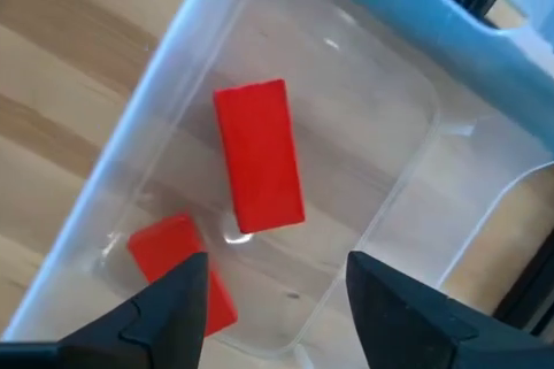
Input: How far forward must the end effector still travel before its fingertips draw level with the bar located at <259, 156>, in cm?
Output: 5.5 centimetres.
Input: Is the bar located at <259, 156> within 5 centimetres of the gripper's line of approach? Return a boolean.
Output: True
